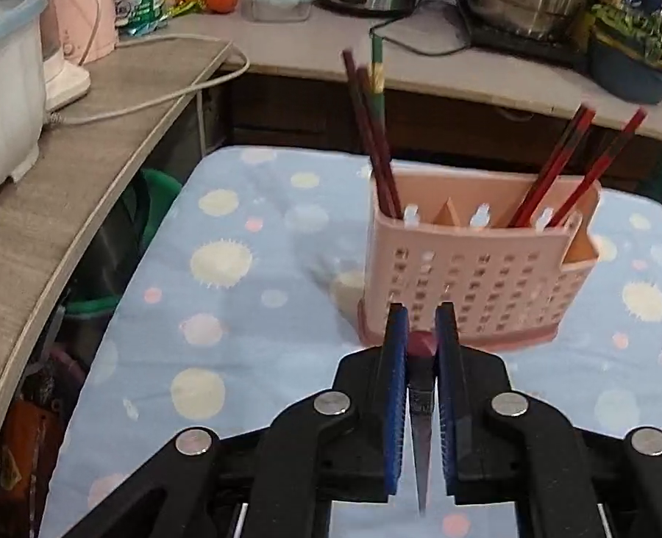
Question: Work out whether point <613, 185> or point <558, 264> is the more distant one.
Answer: point <613, 185>

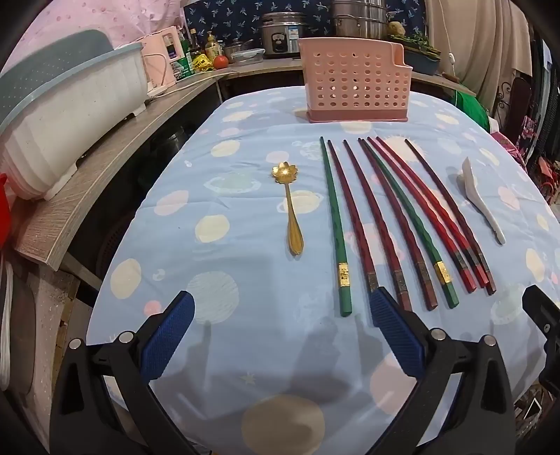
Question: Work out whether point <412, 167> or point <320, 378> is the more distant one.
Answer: point <412, 167>

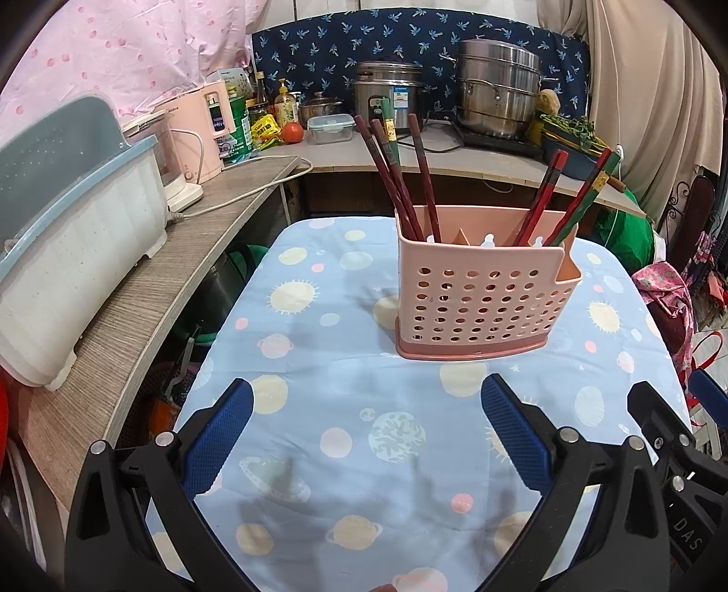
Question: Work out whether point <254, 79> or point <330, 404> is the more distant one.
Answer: point <254, 79>

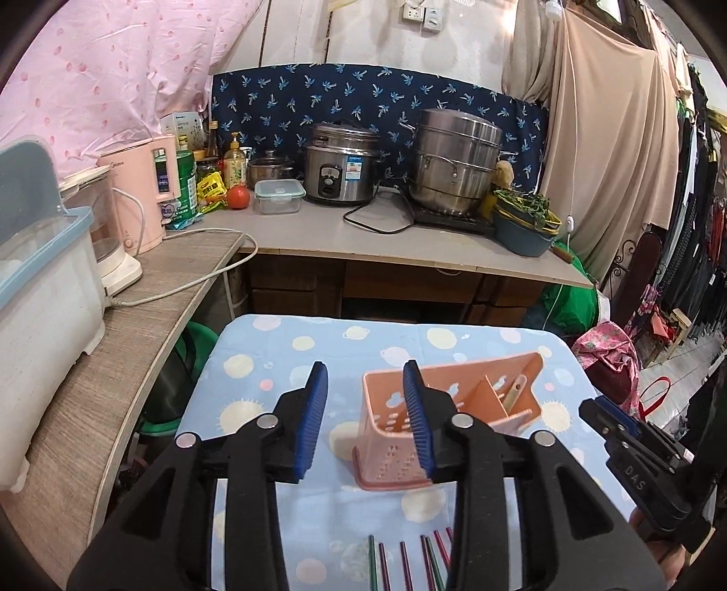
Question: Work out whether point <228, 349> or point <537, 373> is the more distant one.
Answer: point <228, 349>

